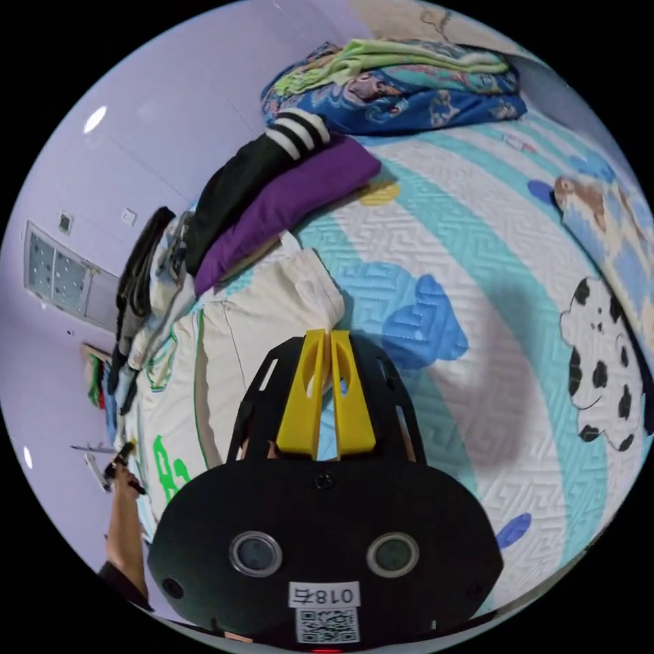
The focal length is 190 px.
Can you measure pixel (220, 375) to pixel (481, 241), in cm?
32.3cm or so.
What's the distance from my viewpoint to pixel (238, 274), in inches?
I'd say 10.9in.
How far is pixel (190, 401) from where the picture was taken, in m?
Around 0.233m.
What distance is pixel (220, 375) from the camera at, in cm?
I'd say 21.5cm.
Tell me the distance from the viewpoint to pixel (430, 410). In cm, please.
That's 12.2cm.
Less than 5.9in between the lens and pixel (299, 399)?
yes
